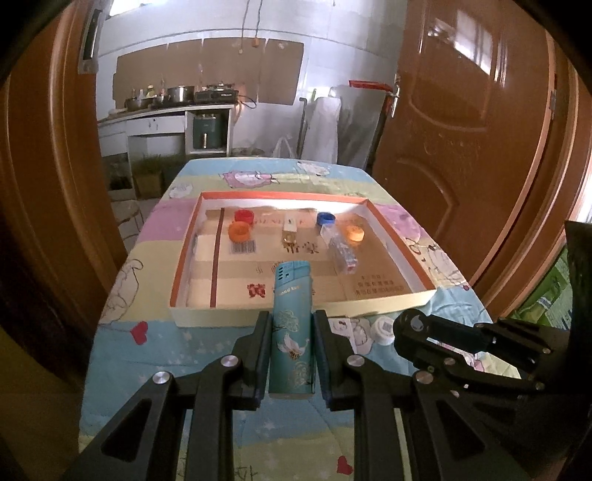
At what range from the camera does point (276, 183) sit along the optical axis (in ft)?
1.558

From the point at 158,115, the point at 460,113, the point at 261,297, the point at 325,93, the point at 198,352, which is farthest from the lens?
the point at 325,93

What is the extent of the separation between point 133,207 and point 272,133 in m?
1.399

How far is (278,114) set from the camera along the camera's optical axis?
176.4 cm

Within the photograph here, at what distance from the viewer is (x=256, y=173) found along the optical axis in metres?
0.506

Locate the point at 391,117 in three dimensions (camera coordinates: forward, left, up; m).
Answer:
(0.901, -0.491, 0.709)

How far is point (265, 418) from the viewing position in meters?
0.149

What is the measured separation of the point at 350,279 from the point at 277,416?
7.20 inches

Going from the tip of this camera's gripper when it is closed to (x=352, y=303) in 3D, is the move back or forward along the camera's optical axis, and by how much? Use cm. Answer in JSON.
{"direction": "forward", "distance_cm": 8.3}

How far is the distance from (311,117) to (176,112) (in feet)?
3.130

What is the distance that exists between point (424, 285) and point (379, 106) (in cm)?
124.7

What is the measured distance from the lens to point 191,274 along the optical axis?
0.244 m

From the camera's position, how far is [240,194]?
0.354 meters

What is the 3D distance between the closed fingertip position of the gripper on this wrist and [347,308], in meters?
0.105

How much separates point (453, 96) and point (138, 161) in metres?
2.093

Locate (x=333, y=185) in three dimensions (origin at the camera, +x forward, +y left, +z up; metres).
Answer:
(0.512, -0.093, 0.171)

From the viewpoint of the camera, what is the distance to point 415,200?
801 mm

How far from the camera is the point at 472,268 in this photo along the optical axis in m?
0.521

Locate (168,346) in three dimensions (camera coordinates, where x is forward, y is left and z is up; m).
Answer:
(0.178, 0.117, -0.082)

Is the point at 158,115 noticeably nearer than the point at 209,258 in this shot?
No

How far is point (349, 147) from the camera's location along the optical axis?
5.010 ft

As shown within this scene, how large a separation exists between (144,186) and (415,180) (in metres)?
1.890

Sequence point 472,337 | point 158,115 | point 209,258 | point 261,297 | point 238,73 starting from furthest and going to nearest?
point 238,73
point 158,115
point 209,258
point 261,297
point 472,337

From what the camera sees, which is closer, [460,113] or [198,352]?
[198,352]

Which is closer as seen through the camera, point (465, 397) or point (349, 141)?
point (465, 397)

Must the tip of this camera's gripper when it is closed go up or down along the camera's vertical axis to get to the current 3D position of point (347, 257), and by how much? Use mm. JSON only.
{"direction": "up", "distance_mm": 36}

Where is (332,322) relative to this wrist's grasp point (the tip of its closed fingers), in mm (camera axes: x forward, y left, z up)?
(88, -39, -29)
